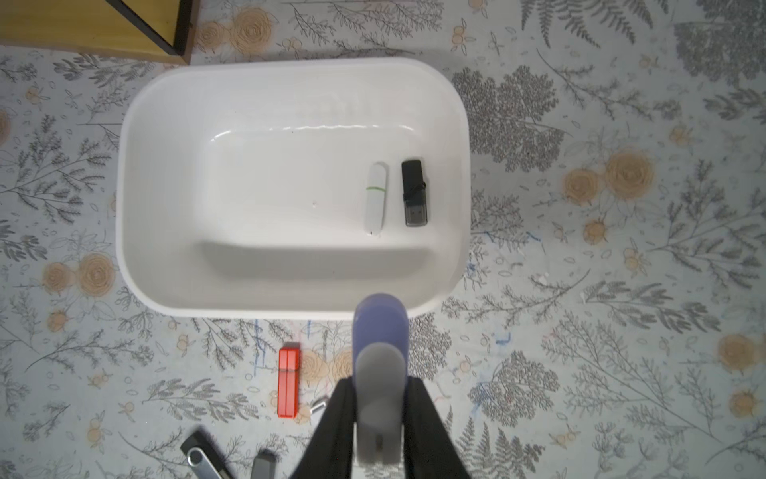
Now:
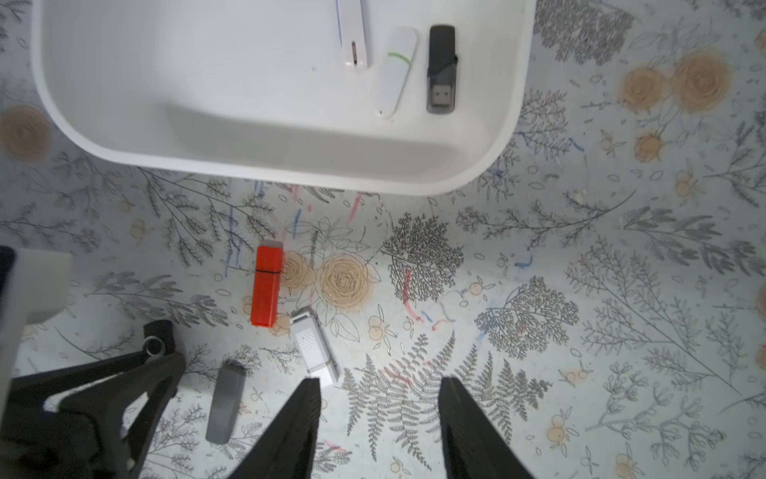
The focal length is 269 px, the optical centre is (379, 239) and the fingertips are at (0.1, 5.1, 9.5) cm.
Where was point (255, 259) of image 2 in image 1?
[278, 359]
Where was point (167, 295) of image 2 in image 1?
[208, 395]
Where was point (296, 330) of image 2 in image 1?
[315, 418]
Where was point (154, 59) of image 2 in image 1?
[193, 210]
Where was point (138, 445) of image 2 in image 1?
out of view
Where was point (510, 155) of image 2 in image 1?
[479, 251]
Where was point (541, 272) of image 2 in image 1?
[519, 347]
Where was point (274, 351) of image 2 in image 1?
[299, 437]
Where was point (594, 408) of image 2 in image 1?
[587, 468]
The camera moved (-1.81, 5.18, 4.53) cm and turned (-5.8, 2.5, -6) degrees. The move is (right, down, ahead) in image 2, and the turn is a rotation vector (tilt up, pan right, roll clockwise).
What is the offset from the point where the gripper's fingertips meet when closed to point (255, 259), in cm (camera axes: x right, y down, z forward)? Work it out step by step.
In image 1: (278, 359)
Lens distortion: small, but non-square pixels can throw off triangulation
Depth ≈ 19.6 cm
Right of the camera = (x − centre x) × depth ÷ focal length = (255 − 379) × 19.6 ÷ 269 = -9.0 cm
Down from the camera = (y − centre y) × depth ÷ focal length = (259 − 239) × 19.6 ÷ 269 = 1.5 cm
Offset = (right, down, depth) − fingertips = (-9.0, 1.5, 19.6) − (0.1, 5.1, 9.5) = (-9.1, -3.6, 10.1) cm
Would closing now pinch that exact spot? no
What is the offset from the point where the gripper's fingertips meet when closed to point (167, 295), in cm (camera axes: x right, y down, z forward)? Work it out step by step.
In image 1: (208, 395)
Lens distortion: small, but non-square pixels can throw off triangulation
Depth ≈ 20.5 cm
Right of the camera ≈ -16.2 cm
Down from the camera ≈ 4.0 cm
Offset = (right, down, depth) − fingertips = (-16.2, 4.0, 20.5) − (0.1, 5.1, 9.5) = (-16.3, -1.1, 11.0) cm
Would closing now pinch that exact spot? no
